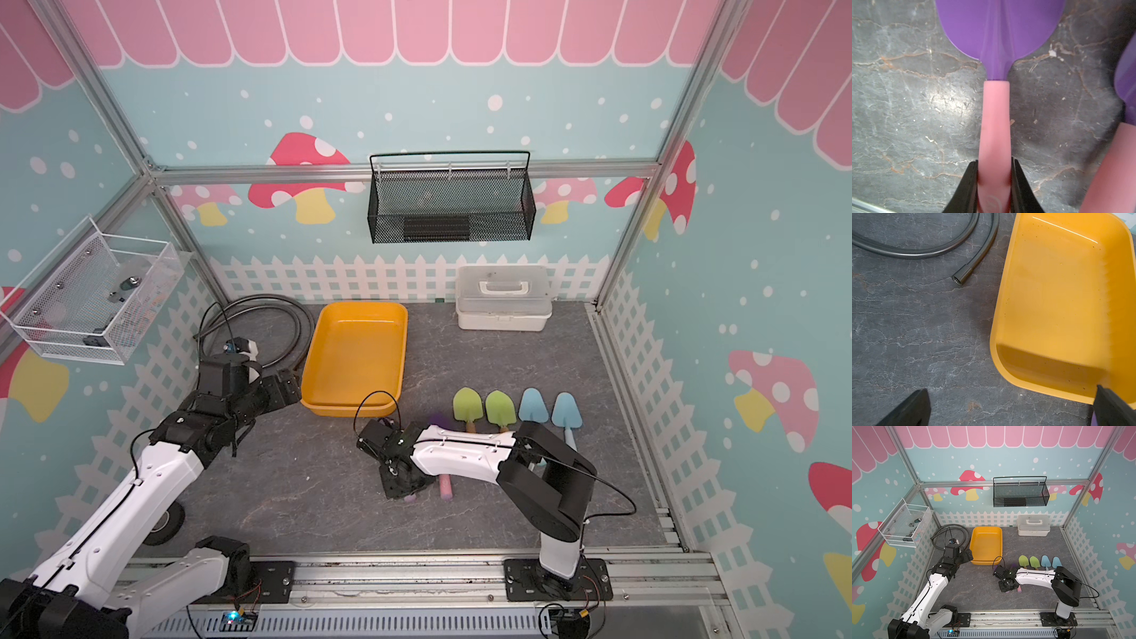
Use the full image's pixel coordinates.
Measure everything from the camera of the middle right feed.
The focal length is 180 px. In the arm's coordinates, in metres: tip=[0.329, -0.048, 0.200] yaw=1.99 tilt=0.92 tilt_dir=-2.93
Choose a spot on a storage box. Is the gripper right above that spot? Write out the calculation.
Storage box: pixel (1055, 300)
Spot straight below the gripper: (976, 391)
Error right in the picture ~ 0.142 m
Error up in the picture ~ 0.150 m
Picture right, in the arm's axes = (cos(yaw), sin(yaw)) = (cos(1.99), sin(1.99)) = (-0.407, 0.913)
Picture up, in the arm's axes = (-sin(yaw), cos(yaw)) = (-0.913, -0.407)
Move = error right * picture right + error up * picture up = 0.142 * (-0.407, 0.913) + 0.150 * (-0.913, -0.407) = (-0.195, 0.069) m
New position = tip + move = (0.329, -0.048) + (-0.195, 0.069) = (0.134, 0.021) m
Length of the move = sqrt((-0.195)**2 + 0.069**2) = 0.207 m
Lined up (within 0.02 m)? 0.207 >= 0.02, so no
